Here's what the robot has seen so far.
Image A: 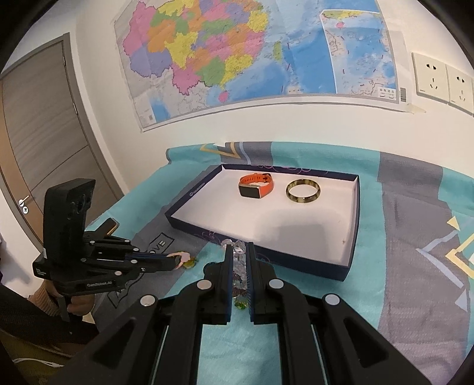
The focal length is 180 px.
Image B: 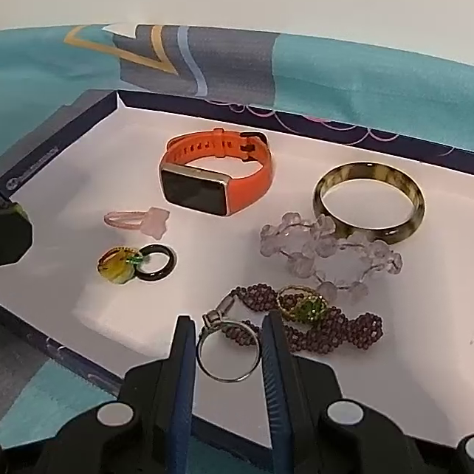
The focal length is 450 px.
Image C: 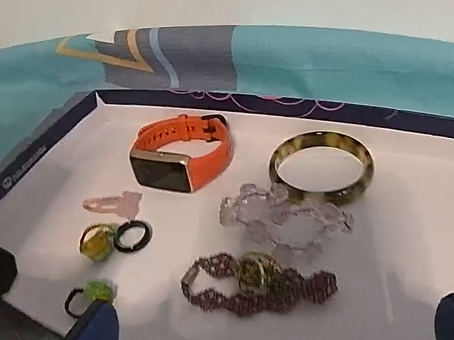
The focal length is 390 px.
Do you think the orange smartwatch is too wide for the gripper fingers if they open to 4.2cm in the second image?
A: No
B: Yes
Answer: B
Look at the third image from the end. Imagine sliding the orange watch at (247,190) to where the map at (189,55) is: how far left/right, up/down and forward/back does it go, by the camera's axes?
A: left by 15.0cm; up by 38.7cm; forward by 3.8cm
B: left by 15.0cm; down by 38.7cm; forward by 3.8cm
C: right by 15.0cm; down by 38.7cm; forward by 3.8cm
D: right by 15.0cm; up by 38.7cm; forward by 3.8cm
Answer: A
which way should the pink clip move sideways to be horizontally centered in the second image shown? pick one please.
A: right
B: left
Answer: A
